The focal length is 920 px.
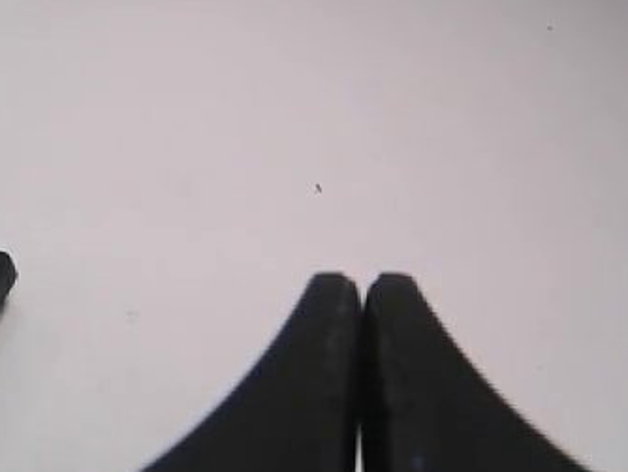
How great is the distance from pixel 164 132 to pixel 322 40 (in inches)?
4.97

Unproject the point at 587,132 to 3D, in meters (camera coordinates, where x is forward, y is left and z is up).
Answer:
(0.466, -0.140, 0.052)

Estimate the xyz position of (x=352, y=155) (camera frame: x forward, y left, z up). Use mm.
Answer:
(446, -19, 39)

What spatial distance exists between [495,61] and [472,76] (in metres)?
0.023

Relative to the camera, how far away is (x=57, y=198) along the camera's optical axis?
0.418 meters

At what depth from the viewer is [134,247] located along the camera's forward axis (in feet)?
1.290

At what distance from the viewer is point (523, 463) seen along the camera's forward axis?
7.4 centimetres

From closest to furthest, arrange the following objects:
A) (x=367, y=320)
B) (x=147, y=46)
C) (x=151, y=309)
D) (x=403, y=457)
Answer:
(x=403, y=457), (x=367, y=320), (x=151, y=309), (x=147, y=46)

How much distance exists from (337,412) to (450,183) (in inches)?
13.97

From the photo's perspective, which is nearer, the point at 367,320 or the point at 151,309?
the point at 367,320

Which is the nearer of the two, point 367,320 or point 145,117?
point 367,320

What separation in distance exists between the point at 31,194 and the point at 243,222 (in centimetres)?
9.7

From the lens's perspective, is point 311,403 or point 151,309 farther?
point 151,309

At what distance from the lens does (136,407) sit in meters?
0.331

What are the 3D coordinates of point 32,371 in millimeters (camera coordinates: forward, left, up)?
(342, 99, -47)

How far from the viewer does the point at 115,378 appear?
34.0 centimetres

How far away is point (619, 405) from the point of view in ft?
1.095

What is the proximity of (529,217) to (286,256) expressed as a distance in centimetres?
11.1

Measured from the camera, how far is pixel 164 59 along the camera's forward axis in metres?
0.514

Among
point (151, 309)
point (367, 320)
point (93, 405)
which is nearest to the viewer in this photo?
point (367, 320)

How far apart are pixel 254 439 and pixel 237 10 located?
0.510 m

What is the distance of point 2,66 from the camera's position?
503 mm

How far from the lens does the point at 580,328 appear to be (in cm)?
36.1
